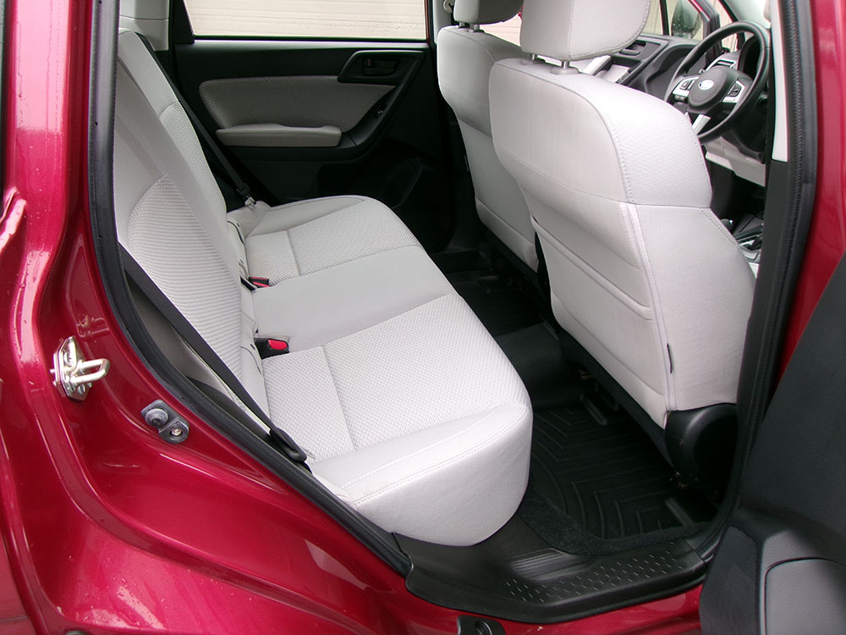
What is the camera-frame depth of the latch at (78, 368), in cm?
66.5
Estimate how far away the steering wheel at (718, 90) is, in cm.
200.7
